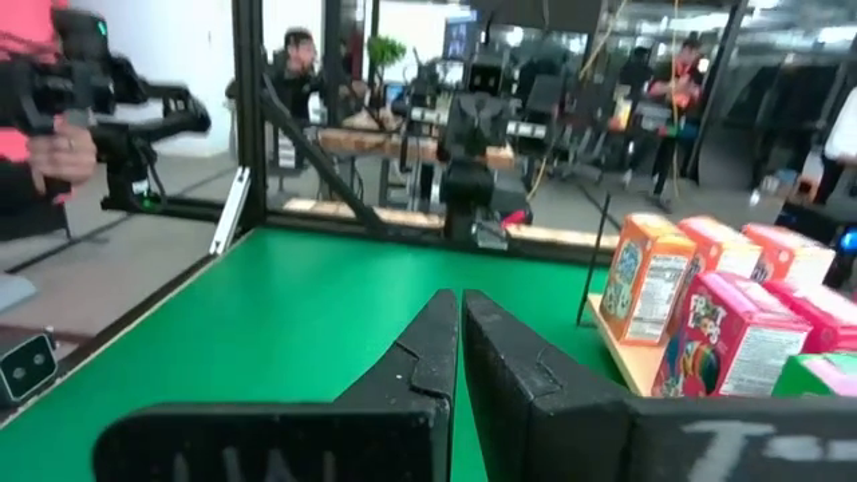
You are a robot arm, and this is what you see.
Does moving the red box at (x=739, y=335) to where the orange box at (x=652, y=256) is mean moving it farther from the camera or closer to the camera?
Farther
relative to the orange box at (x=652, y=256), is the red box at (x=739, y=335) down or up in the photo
Down
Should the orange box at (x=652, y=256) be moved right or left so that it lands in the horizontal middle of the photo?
Left
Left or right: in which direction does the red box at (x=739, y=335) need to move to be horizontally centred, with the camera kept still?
Left
